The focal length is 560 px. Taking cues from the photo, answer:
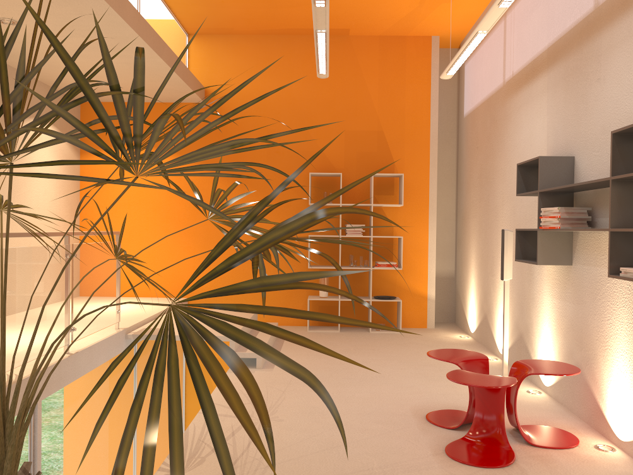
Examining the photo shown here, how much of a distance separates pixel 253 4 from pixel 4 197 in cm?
341

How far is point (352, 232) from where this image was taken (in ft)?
23.1

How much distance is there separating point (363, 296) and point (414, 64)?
312 centimetres

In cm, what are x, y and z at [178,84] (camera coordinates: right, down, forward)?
(-159, -177, 647)

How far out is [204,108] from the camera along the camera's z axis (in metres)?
7.42

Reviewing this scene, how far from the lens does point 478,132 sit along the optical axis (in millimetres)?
6643

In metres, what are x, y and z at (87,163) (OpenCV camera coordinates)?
(-0.66, -0.21, 1.61)

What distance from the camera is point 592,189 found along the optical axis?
374cm

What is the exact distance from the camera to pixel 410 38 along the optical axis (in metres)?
7.35

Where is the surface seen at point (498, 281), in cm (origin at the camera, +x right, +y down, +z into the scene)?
(188, 46, 578)

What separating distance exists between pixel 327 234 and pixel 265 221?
4.25 meters

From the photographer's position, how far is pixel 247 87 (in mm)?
7407

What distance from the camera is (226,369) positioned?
294 inches

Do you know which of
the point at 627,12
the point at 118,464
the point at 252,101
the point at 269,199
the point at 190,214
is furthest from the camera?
the point at 190,214

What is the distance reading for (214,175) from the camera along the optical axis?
1.96m

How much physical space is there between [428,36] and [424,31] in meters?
0.17

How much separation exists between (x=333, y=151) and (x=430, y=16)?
201cm

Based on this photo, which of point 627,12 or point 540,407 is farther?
point 540,407

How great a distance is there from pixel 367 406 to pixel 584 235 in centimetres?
195

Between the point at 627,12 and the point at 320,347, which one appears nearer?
the point at 320,347

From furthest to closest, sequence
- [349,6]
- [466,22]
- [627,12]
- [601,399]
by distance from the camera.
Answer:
[466,22], [349,6], [601,399], [627,12]

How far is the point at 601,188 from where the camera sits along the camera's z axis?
364 cm

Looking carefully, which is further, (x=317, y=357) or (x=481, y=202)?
(x=481, y=202)
